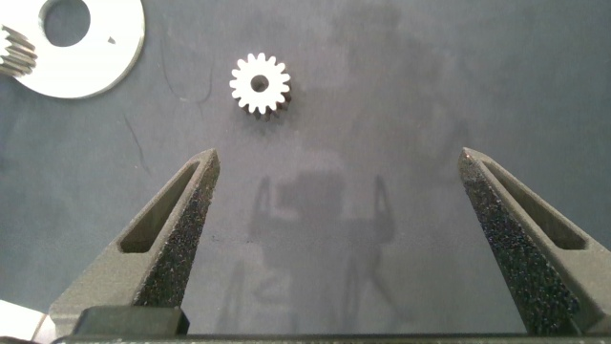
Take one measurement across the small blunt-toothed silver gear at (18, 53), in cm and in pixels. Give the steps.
Actual size ≈ 3.6 cm
Edges: (18, 32), (18, 75)
Size in pixels = 75 − 32 = 43 px
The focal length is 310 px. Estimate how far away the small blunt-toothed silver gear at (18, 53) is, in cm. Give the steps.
Distance = focal length × actual size ÷ size in pixels = 310 × 3.6 ÷ 43 = 26.0 cm
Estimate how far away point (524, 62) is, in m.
0.29
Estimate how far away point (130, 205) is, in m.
0.29
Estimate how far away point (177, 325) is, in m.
0.06
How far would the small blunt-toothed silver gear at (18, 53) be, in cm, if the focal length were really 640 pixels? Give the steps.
Distance = focal length × actual size ÷ size in pixels = 640 × 3.6 ÷ 43 = 53.6 cm
